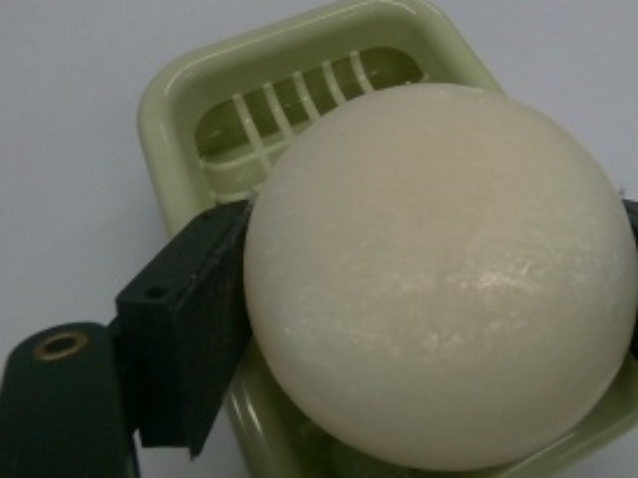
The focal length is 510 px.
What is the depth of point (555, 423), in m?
0.068
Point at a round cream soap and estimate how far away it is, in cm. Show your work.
Pixel: (441, 256)
Edge pixels: (247, 277), (636, 277)
Size in the image = 636 - 247 = 389 px
True size ≈ 5.9 cm
Distance from the camera = focal length * true size / size in the image = 510 * 5.9 / 389 = 7.7 cm
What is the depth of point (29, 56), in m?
0.172
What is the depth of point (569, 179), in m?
0.078
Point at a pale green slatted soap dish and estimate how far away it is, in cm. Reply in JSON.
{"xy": [249, 89], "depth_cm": 13.8}
